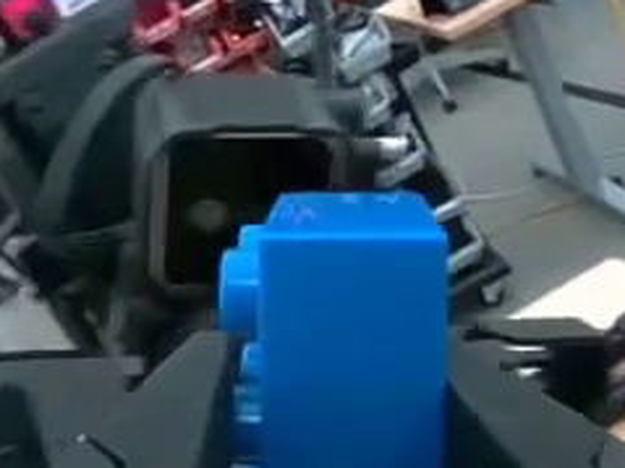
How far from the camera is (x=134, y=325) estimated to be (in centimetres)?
20.7

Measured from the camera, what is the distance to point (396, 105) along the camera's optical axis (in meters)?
2.303

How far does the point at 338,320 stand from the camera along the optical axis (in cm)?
8.8

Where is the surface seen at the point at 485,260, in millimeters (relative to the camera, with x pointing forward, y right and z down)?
(2434, 478, 73)

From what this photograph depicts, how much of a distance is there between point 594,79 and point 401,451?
365.1 cm

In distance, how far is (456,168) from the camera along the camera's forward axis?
3.350m

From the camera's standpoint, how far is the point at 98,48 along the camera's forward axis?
24.9 cm

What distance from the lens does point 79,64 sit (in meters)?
0.246

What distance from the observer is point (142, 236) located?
20.1cm

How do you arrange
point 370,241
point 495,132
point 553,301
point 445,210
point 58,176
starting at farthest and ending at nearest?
point 495,132, point 445,210, point 553,301, point 58,176, point 370,241

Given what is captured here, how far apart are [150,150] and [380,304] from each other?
117mm

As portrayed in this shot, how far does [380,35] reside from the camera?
2.179m

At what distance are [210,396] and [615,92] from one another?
3.485 meters

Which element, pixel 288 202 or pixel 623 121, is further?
pixel 623 121

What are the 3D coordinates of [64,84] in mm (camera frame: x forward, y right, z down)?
(244, -74, -44)

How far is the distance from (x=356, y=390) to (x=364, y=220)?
0.019 metres

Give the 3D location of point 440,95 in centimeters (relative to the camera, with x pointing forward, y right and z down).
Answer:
(416.2, 61.0, -67.4)

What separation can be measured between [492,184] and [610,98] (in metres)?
0.628

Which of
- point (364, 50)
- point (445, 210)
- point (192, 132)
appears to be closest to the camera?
point (192, 132)

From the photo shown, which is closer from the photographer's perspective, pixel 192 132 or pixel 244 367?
pixel 244 367

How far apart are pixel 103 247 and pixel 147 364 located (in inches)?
2.08

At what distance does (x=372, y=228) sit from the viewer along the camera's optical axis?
89mm

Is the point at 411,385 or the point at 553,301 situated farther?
the point at 553,301
